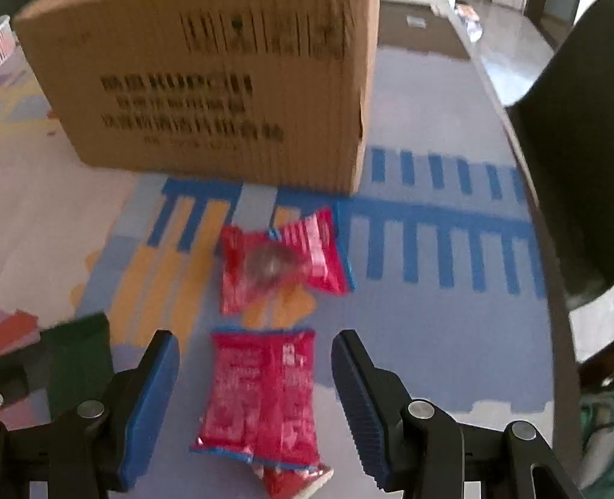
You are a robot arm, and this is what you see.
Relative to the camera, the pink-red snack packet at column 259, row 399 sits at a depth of 15.2 cm.
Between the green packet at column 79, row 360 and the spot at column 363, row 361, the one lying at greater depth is the green packet at column 79, row 360.
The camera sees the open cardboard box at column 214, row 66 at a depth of 17.3 cm.
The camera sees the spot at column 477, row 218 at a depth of 24.2 cm.
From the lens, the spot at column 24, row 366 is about 10.1 cm away.
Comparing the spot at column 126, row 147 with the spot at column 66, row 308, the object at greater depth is the spot at column 126, row 147.
